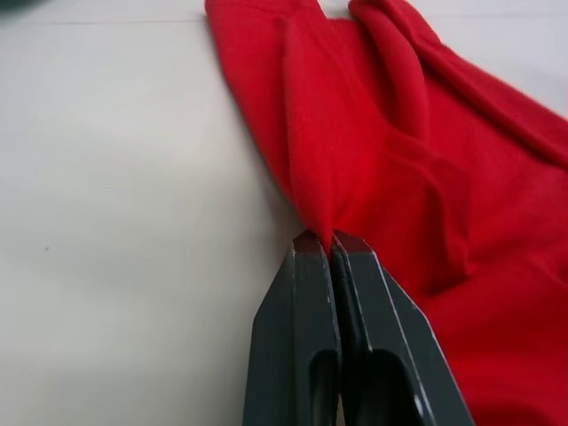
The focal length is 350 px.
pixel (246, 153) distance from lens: 141 mm.
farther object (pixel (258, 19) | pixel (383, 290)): Pixel (258, 19).
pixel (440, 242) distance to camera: 101 mm.
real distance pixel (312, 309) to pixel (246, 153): 92 mm.
